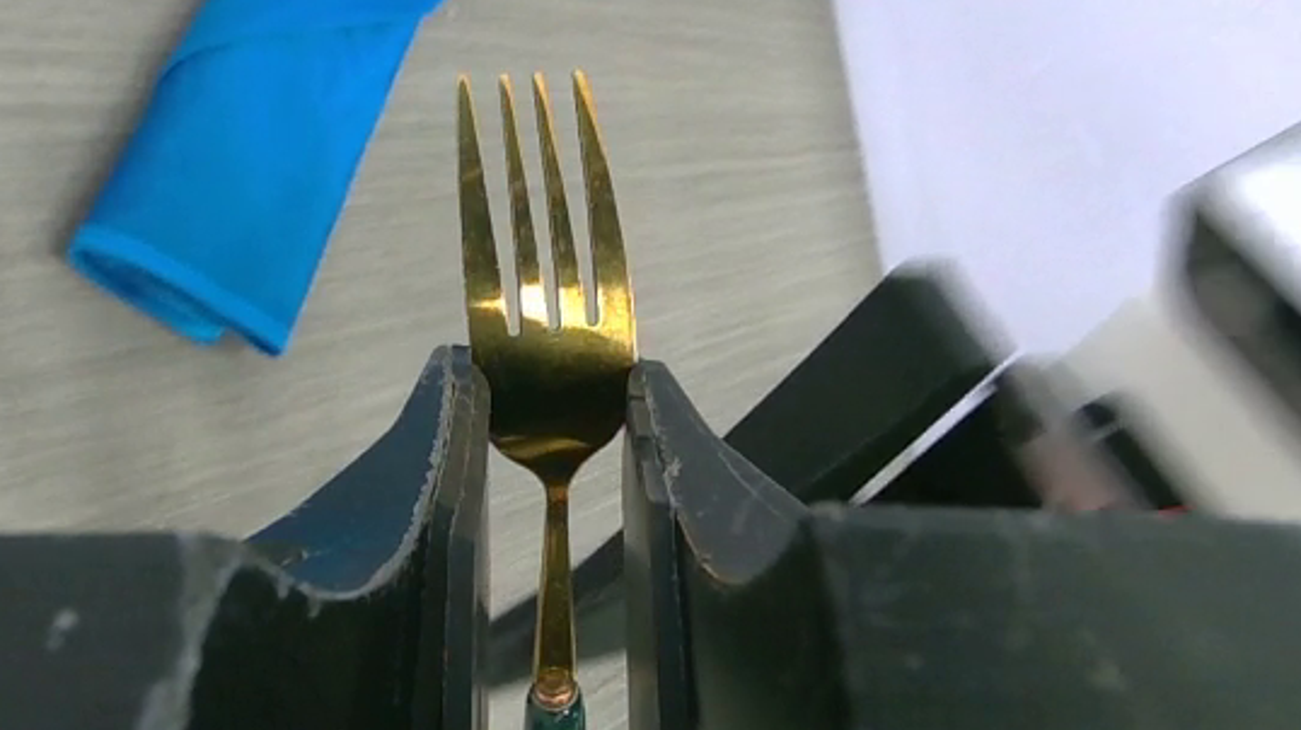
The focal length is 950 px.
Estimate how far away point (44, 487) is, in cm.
30.1
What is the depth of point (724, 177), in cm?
61.3
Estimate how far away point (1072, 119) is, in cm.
69.6
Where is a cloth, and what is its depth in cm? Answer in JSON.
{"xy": [209, 223], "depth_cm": 32.8}
